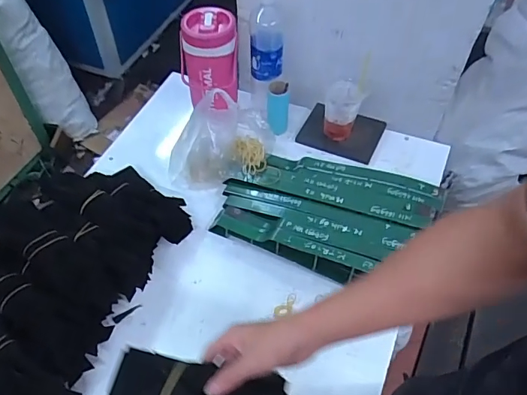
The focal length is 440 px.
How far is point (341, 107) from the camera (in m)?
1.082
